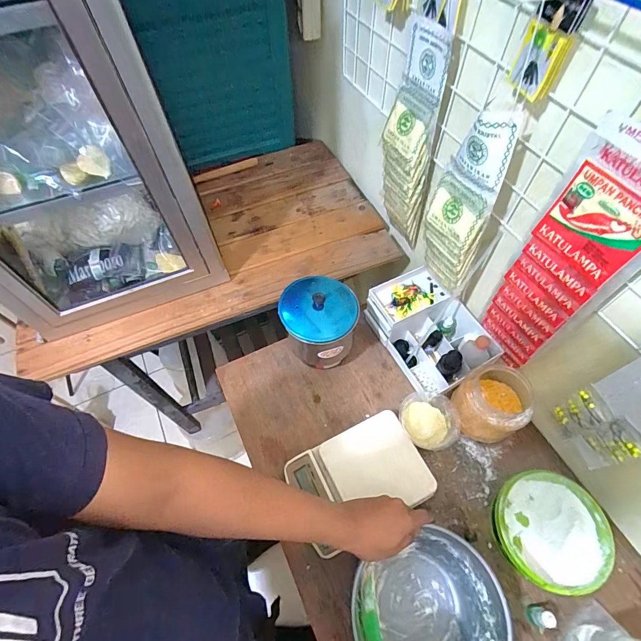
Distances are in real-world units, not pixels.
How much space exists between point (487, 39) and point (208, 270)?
55.8 cm

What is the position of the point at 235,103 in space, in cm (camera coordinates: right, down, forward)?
(-19.6, -50.0, 84.1)

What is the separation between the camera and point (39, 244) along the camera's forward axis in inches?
26.29

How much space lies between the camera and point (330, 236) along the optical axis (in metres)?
0.810

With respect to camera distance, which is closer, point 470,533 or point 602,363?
point 602,363

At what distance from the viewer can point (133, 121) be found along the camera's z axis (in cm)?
50.7

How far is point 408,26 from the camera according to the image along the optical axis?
53.7cm

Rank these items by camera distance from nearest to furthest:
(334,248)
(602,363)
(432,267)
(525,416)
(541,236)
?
1. (541,236)
2. (602,363)
3. (525,416)
4. (432,267)
5. (334,248)

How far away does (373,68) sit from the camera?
0.642 meters

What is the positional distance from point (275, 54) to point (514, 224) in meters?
0.649

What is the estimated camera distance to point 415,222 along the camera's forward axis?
724 millimetres

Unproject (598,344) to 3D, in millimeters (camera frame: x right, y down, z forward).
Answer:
(370, 32, 488)

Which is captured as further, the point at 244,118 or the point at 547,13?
the point at 244,118

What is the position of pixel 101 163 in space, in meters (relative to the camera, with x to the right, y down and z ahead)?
(-0.317, -0.227, 0.529)

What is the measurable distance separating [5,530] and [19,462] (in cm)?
4.2

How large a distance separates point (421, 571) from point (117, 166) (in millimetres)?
781

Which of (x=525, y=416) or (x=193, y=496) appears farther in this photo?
(x=525, y=416)

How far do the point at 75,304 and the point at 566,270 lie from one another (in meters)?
0.764

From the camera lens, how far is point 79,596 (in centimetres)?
23.5

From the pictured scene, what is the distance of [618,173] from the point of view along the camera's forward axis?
1.145 feet

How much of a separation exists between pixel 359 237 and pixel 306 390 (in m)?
0.353

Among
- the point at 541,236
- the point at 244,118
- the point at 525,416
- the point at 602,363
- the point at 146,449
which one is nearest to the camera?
the point at 146,449

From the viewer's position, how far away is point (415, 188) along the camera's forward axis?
0.649m
